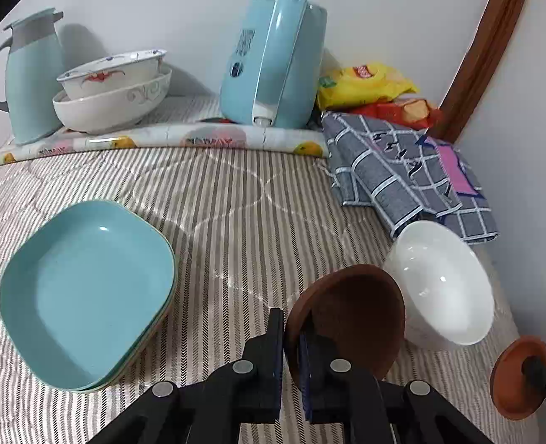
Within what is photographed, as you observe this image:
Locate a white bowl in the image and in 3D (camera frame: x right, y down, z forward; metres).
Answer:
[444, 282], at (0.171, 0.057, 0.211)

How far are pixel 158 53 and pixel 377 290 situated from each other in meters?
0.45

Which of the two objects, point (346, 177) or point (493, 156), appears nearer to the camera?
point (346, 177)

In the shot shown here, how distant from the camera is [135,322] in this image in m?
0.16

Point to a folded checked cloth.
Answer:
(406, 177)

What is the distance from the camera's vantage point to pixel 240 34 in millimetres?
285

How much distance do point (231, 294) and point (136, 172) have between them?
0.623ft

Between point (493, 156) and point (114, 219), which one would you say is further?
point (493, 156)

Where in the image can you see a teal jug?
(29,77)

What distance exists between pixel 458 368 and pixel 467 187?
0.27 meters

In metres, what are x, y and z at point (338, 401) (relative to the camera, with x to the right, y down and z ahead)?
(0.019, 0.051, 0.059)

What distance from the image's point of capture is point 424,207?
22.1 centimetres

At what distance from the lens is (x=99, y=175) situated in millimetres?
260

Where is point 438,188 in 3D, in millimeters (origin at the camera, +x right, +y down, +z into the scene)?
(229, -53, 304)

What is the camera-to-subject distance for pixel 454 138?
1.612 ft

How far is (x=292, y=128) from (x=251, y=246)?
0.610 ft

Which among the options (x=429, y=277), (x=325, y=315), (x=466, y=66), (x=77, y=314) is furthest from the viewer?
(x=466, y=66)

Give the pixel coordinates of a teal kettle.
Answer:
(272,60)

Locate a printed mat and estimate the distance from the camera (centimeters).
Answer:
(159,142), 29.5 centimeters

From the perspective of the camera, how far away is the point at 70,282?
15.8cm

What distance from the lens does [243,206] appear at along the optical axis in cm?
26.5

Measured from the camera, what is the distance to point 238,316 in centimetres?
18.7

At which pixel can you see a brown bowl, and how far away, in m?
[356,320], 0.125 m
